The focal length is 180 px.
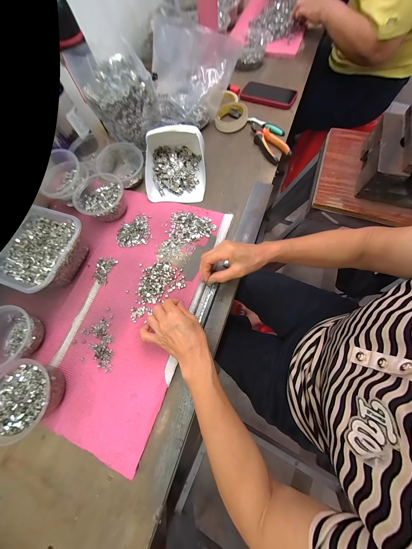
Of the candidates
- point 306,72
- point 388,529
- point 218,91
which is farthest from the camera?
point 306,72

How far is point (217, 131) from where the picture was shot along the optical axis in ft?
1.830

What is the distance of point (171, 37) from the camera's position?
1.508 ft

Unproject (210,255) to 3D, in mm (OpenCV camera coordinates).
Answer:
(7, -34, 330)

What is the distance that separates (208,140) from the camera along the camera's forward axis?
1.783 ft

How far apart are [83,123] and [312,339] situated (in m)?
0.826

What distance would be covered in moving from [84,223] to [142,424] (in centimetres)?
46.3

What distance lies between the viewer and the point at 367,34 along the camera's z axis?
0.599 metres

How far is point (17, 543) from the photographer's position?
0.948 ft

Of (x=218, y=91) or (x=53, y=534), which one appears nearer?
(x=53, y=534)

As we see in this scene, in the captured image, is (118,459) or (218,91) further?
(218,91)

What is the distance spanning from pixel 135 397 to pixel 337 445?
12.06 inches

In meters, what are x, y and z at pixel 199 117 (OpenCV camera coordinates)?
(-0.017, -0.450, 0.528)

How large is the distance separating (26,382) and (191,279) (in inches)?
13.03

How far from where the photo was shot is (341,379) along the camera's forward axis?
257mm

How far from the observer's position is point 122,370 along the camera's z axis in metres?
0.352

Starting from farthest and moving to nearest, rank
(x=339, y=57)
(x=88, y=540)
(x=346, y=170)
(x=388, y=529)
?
(x=339, y=57) > (x=346, y=170) > (x=88, y=540) > (x=388, y=529)

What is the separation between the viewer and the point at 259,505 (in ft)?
0.719

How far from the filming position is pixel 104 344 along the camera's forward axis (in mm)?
366

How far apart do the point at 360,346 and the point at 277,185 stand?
130.9 centimetres

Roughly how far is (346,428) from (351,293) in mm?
619

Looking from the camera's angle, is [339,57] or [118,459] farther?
[339,57]

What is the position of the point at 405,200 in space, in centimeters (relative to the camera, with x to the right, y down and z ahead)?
(48.5, -17.9, 44.8)
